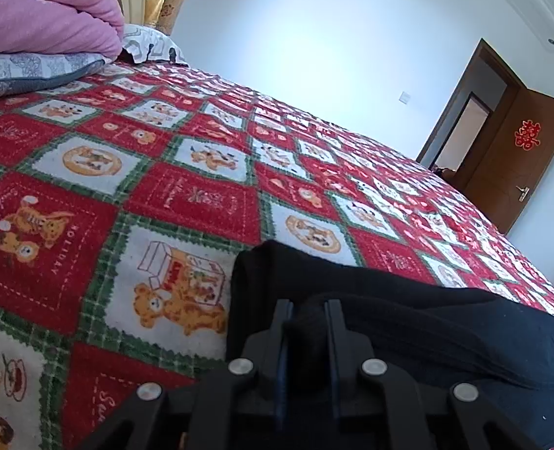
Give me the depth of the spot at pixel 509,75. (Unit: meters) Estimated at 2.144 m.
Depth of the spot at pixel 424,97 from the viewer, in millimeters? Around 2311 mm.
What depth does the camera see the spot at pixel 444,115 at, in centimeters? Close to 240.6 cm.
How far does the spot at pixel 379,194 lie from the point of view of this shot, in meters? About 0.553 m.
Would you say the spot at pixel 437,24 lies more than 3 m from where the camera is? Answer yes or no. no
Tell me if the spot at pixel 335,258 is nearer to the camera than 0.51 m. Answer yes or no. yes
